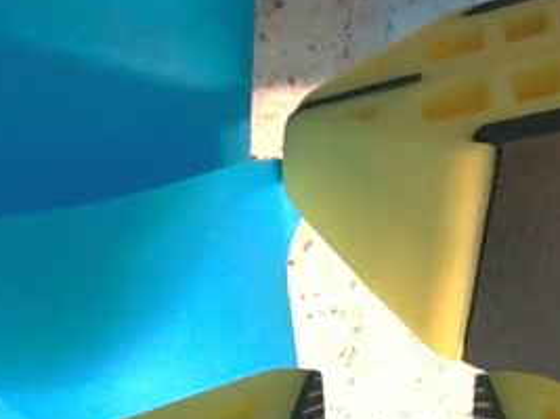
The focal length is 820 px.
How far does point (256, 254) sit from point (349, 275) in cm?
3.2

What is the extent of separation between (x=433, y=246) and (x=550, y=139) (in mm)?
22

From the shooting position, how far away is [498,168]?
0.322 ft

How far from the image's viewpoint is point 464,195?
0.101 meters

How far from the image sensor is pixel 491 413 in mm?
79

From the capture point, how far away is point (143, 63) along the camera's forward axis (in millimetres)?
133

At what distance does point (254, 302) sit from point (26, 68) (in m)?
0.066

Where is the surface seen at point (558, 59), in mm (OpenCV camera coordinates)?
(39, -21, 109)

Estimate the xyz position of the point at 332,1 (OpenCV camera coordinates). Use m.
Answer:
(0.010, -0.040, 0.155)

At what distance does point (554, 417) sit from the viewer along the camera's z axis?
0.252 ft

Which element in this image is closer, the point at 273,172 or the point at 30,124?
the point at 30,124

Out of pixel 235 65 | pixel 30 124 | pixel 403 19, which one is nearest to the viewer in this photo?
pixel 30 124

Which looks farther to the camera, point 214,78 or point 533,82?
point 214,78

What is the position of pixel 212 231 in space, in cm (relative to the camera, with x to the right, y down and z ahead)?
(-1.2, 0.4, 15.0)

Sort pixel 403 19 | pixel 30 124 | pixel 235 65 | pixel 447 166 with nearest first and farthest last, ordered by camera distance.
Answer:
pixel 447 166
pixel 30 124
pixel 235 65
pixel 403 19

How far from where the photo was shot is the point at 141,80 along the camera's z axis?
0.437 ft

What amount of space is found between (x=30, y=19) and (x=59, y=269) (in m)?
0.039

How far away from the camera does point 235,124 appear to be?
0.148 meters

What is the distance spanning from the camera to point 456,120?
0.106 metres

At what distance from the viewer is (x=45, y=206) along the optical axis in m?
0.129

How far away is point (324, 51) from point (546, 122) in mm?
68

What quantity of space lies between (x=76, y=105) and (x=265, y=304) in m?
0.059

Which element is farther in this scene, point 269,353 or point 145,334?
point 269,353
